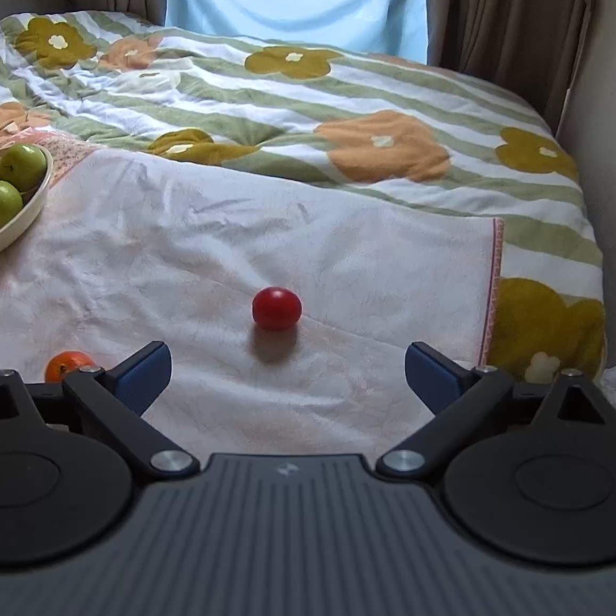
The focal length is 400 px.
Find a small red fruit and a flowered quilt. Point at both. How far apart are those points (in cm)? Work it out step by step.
Small red fruit: at (276, 308), depth: about 25.9 cm
Flowered quilt: at (424, 138), depth: about 77.8 cm
Gap across the image: about 41.0 cm
Depth gap = 77.8 - 25.9 = 51.9 cm
Total distance = sqrt(gap across the image^2 + depth gap^2) = sqrt(41.0^2 + 51.9^2) = 66.1 cm
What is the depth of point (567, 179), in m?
0.662
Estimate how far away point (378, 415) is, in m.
0.224
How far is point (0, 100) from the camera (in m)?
0.902
